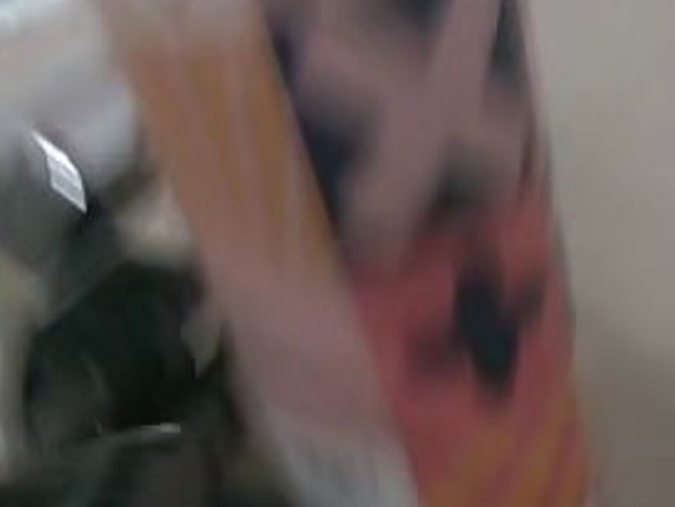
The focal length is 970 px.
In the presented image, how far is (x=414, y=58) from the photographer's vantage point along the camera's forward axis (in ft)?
0.44

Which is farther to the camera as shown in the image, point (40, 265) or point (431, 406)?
point (40, 265)

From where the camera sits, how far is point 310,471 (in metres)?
0.19

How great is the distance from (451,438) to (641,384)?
74 millimetres

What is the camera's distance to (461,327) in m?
0.15

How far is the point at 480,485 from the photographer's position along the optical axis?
0.17 meters

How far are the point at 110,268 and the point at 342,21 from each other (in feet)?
0.39

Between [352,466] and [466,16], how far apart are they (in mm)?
84

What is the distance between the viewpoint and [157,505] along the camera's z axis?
0.267 feet

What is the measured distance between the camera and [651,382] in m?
0.22

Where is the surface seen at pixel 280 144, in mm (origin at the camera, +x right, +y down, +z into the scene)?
(-8, -15, 140)

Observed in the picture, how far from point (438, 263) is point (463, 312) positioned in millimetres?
10

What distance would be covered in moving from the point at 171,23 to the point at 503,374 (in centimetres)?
7.5

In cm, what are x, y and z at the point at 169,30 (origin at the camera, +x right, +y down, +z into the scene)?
(-2.2, -2.9, 13.7)

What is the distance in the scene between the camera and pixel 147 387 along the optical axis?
0.23 metres

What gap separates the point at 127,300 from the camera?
229 millimetres

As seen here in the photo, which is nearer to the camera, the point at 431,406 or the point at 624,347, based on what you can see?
the point at 431,406

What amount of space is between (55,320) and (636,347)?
13.6cm

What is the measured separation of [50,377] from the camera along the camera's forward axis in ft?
0.74

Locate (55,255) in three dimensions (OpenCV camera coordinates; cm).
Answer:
(-6.5, 0.1, 23.3)
